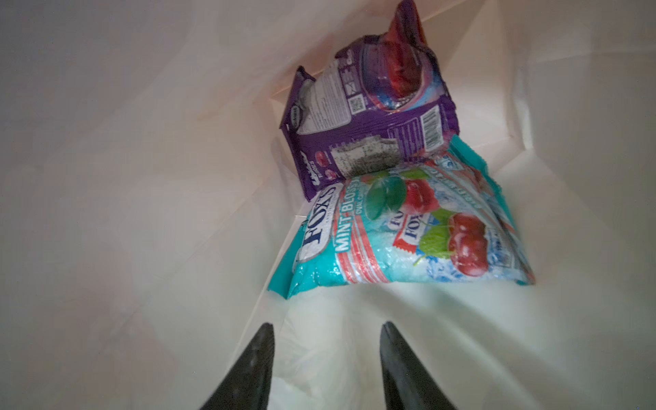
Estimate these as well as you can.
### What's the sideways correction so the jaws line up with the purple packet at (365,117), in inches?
Right by 1.4 inches.

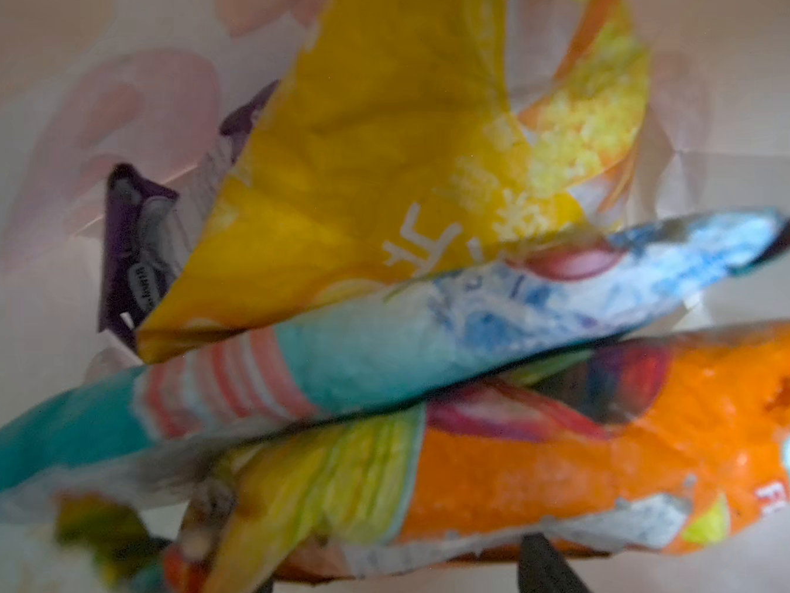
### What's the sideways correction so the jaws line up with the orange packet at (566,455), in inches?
Right by 1.2 inches.

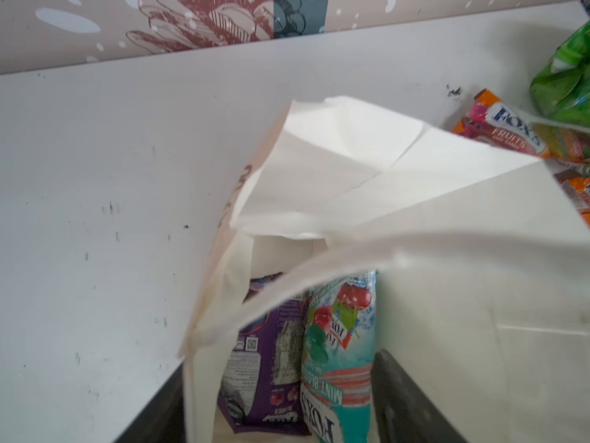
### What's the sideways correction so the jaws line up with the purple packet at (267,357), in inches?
Left by 0.7 inches.

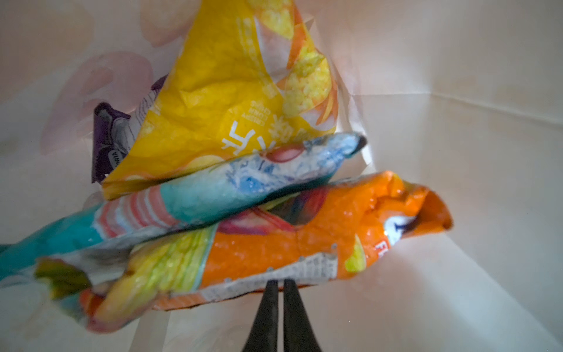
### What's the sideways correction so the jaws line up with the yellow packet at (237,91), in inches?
Left by 0.6 inches.

